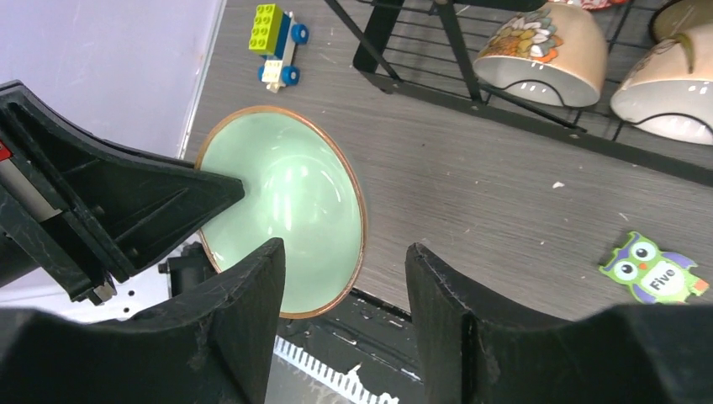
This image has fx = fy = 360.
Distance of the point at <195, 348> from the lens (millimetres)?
63 millimetres.
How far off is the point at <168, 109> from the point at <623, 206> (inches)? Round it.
29 inches.
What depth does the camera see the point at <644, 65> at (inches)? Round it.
11 inches.
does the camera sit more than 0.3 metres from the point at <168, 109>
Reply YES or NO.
YES.
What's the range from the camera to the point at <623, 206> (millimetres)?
353 millimetres.
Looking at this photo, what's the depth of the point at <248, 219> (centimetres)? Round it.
24 centimetres.
